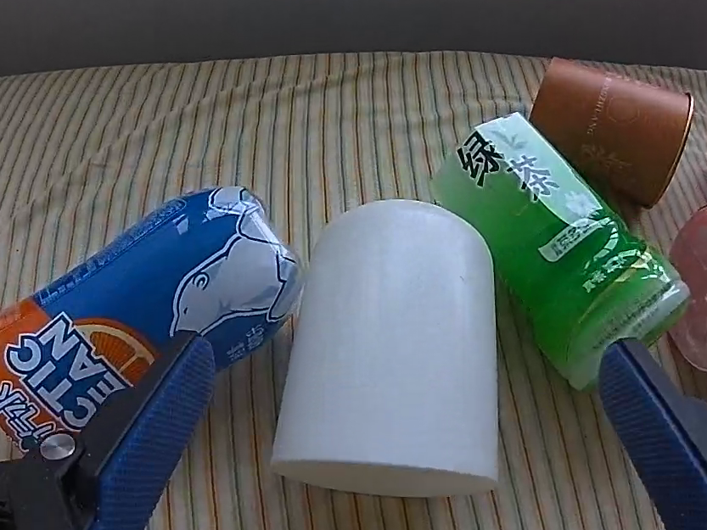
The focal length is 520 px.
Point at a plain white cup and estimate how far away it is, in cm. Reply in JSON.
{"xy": [391, 379], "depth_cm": 13.8}
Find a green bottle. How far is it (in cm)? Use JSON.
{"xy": [590, 283], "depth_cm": 18.4}
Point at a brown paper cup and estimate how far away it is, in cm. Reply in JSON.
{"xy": [622, 130], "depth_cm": 25.1}
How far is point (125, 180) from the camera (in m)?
0.242
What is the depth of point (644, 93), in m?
0.252
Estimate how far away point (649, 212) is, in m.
0.289
